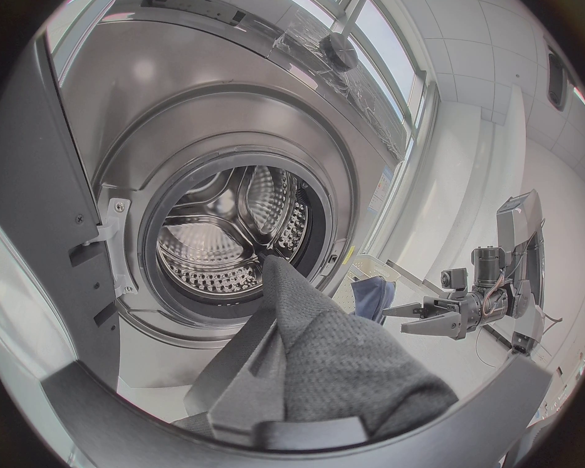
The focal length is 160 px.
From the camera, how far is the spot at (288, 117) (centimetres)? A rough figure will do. That's 17 cm.
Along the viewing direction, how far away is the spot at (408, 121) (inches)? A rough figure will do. 59 in from the camera.
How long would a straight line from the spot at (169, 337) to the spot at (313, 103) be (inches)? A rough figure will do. About 17 in.
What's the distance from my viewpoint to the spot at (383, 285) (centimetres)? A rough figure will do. 59 cm from the camera.
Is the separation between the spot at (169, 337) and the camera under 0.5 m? Yes
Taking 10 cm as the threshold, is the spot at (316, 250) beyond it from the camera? Yes
